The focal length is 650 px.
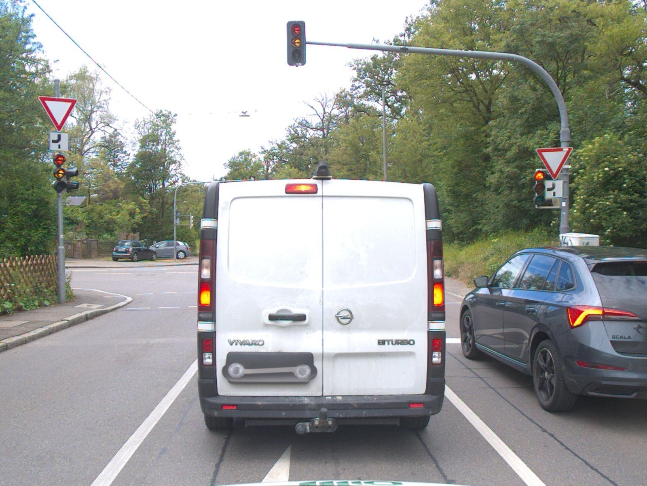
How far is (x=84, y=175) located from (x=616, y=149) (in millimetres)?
45707

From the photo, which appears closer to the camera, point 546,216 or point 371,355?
point 371,355

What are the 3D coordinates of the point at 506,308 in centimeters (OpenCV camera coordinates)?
(202, 69, 722)

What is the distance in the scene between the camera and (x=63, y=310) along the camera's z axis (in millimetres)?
13669

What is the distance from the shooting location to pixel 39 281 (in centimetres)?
1388

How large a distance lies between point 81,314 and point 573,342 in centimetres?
999

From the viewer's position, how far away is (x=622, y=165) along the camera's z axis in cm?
1880

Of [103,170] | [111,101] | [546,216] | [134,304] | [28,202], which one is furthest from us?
[111,101]

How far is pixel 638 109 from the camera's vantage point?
21.3 meters

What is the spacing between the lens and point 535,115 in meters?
23.5

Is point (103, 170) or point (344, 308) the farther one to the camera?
point (103, 170)

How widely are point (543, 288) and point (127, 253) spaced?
40907 mm

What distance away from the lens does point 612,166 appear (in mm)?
19011

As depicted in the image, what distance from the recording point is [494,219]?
28.9 metres

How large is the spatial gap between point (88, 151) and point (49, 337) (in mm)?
58554

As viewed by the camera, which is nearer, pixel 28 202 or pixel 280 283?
pixel 280 283

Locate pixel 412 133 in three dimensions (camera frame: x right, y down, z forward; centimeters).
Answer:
(591, -693, 4324)

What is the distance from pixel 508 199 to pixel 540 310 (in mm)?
21916

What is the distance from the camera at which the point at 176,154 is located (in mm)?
68165

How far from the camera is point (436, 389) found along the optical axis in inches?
185

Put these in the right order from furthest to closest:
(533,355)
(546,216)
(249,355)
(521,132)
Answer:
(546,216) → (521,132) → (533,355) → (249,355)

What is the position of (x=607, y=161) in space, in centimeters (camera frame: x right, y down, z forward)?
(823, -224, 1900)

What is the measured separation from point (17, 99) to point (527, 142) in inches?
656
